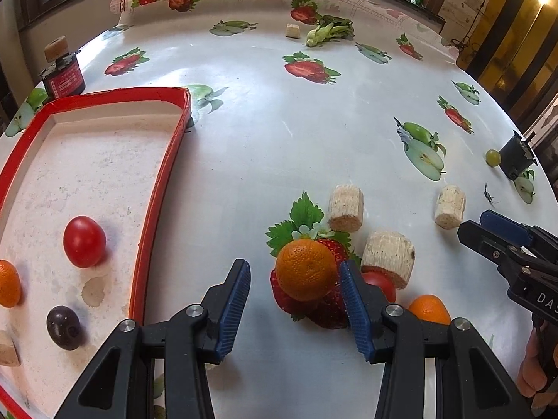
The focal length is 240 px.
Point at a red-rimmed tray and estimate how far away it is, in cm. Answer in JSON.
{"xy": [159, 197], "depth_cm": 13.3}
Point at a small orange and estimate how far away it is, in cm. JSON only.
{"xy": [306, 270], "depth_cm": 11.9}
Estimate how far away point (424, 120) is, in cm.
27.6
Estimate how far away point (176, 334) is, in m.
0.063
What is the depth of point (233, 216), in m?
0.156
